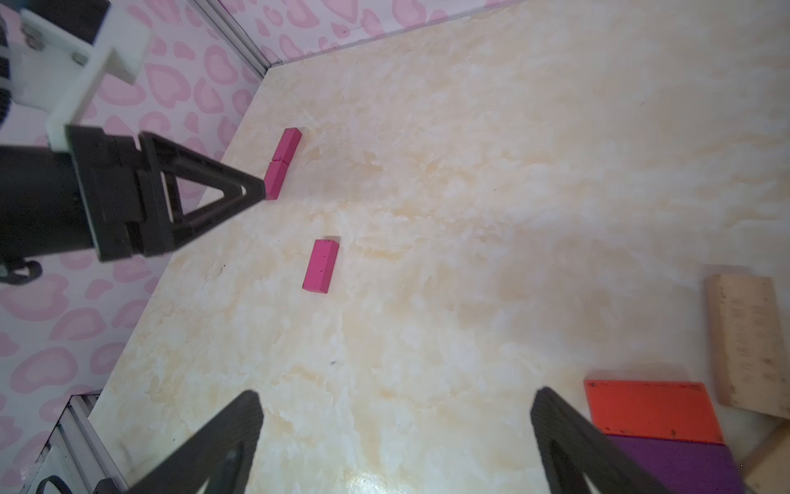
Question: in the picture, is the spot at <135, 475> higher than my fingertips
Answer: No.

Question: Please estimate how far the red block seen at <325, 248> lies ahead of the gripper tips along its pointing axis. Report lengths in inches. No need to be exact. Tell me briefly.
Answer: About 10 inches, forward only.

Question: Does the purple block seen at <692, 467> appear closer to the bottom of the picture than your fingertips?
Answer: Yes.

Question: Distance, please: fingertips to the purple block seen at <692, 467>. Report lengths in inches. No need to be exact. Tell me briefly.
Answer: About 8 inches.

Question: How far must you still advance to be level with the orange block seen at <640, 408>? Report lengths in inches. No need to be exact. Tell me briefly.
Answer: Something like 2 inches.

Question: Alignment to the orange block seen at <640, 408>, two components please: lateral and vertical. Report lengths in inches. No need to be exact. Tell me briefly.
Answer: 6 inches right and 3 inches down in the tool frame.

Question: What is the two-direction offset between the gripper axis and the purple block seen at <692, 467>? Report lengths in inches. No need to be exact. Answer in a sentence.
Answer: It's 7 inches right and 3 inches down in the gripper's frame.

